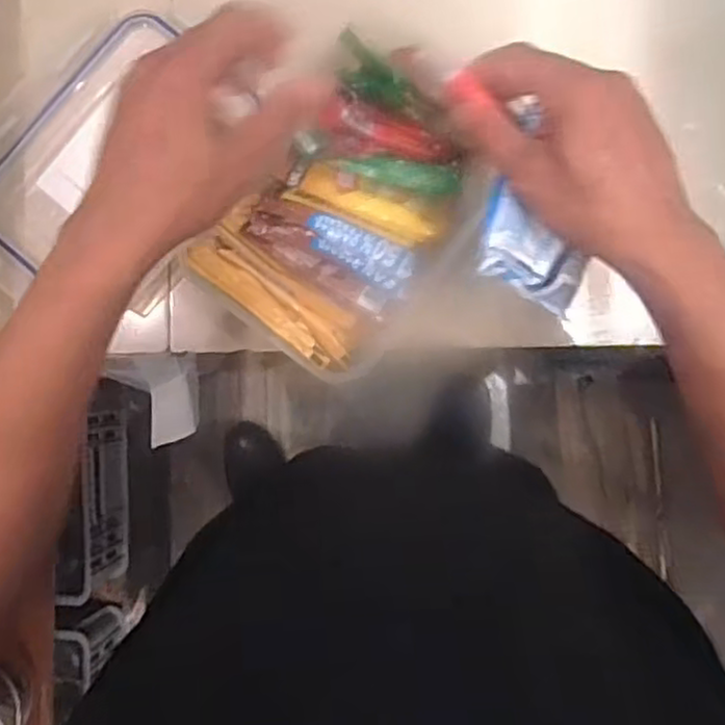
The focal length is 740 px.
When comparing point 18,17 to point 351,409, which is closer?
point 18,17

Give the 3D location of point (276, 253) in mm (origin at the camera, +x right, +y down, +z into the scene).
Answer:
(-53, -68, 440)

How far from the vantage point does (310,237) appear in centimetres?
44.3

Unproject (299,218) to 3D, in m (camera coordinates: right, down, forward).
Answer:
(-0.039, -0.090, 0.441)

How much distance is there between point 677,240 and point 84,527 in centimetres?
92.4

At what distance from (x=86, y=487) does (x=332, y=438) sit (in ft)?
1.40

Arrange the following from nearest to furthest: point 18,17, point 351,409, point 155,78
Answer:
point 155,78
point 18,17
point 351,409

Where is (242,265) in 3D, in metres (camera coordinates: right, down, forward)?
(-0.073, -0.061, 0.438)

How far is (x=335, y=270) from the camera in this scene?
451 mm

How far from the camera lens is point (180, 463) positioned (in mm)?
1258

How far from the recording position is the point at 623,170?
334mm

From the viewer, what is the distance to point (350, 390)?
131.9 cm

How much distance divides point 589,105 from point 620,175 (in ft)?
0.11

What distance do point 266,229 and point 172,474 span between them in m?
0.90

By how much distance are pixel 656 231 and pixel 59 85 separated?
41.6 centimetres

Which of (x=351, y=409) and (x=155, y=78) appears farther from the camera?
(x=351, y=409)

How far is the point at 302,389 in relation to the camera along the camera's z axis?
1291 millimetres

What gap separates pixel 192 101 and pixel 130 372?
500 mm

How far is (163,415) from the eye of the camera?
79.4 centimetres

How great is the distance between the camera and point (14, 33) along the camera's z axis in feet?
1.66

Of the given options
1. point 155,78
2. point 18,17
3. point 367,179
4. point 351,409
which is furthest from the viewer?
point 351,409

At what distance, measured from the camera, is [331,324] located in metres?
0.44
